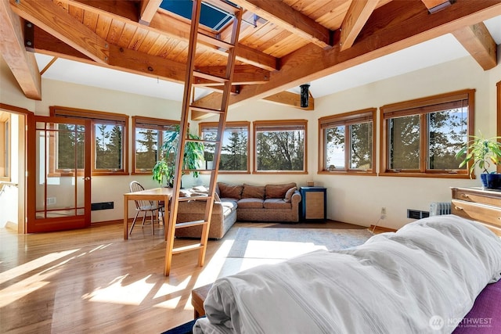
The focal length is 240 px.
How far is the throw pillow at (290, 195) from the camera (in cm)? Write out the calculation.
Opposite edges: (296, 186), (286, 202)
Physical span ≈ 39.2 cm
Apparent span = sqrt((296 - 286)^2 + (202 - 186)^2) = 19 px
Distance from the camera = focal length * physical span / apparent span = 240 * 39.2 / 19 = 495.2 cm
